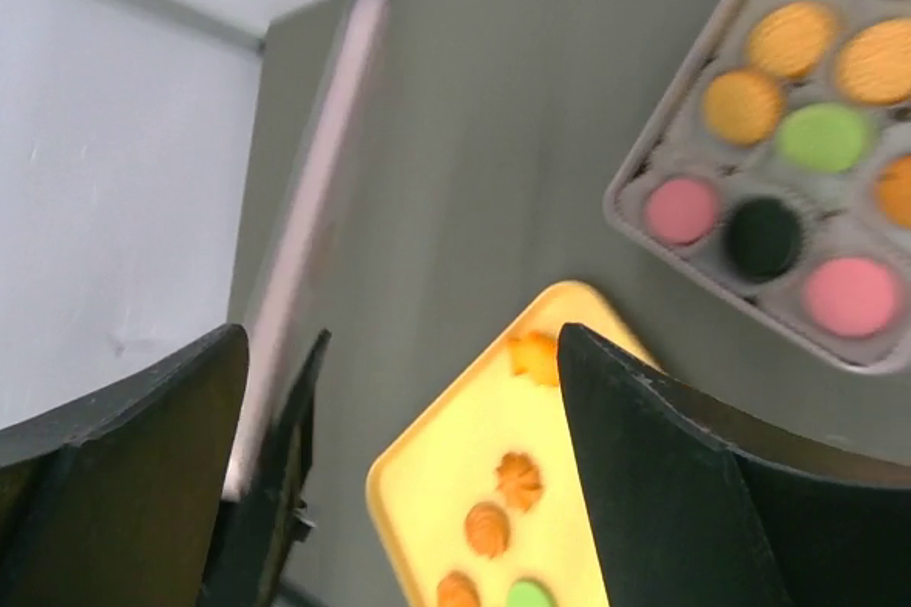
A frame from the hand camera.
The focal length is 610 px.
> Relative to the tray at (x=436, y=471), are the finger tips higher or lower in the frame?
higher
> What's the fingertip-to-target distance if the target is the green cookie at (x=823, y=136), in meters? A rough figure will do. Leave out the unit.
0.31
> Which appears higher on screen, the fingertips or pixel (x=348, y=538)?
the fingertips
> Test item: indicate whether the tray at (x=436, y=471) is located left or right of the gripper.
right
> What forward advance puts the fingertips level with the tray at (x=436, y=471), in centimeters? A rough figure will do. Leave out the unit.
12
